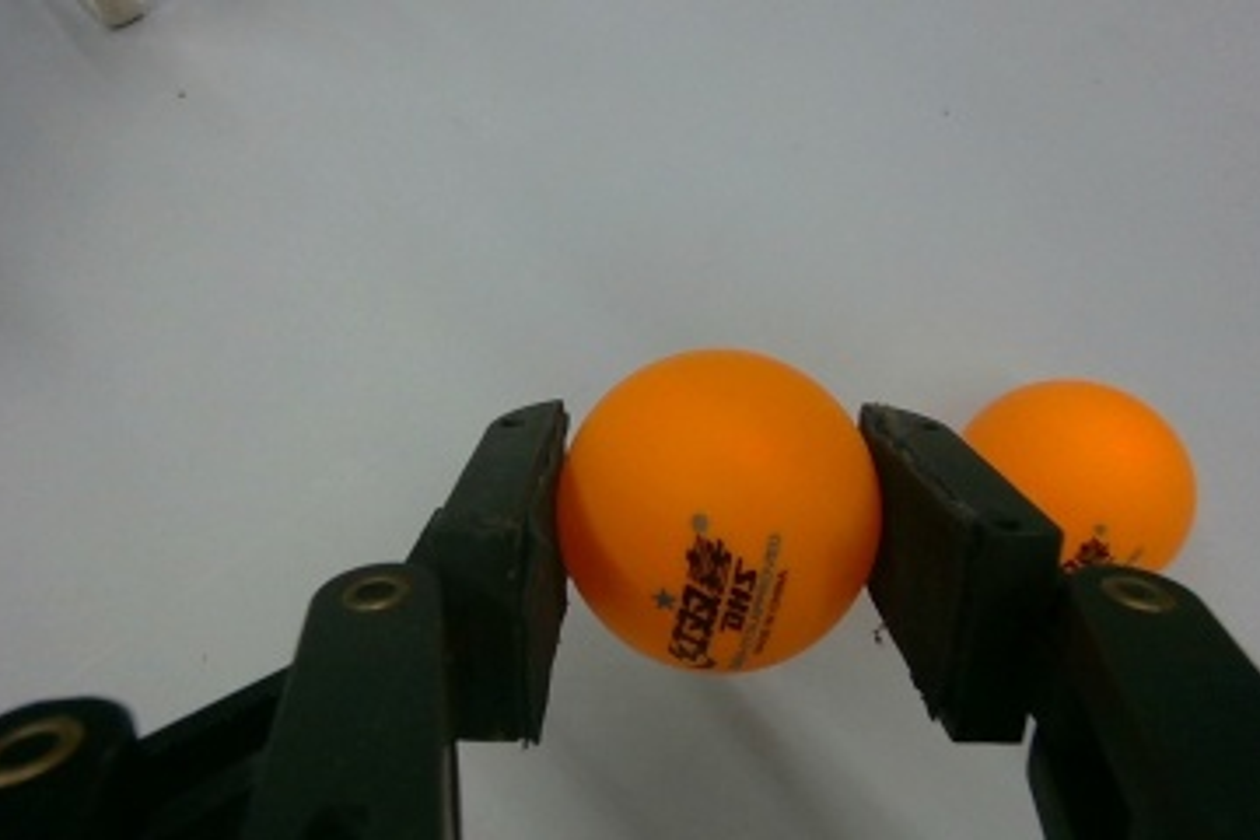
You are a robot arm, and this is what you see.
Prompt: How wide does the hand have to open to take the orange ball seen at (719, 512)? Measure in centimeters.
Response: 3.3

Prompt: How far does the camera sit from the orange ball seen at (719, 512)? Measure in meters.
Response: 0.066

